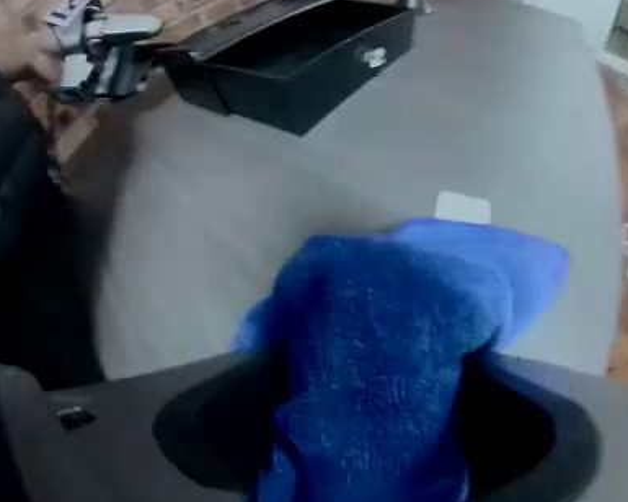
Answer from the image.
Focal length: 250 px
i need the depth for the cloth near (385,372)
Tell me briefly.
Maybe 0.069 m.
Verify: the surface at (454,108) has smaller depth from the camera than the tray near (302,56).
Yes
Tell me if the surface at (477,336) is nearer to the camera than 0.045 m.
No
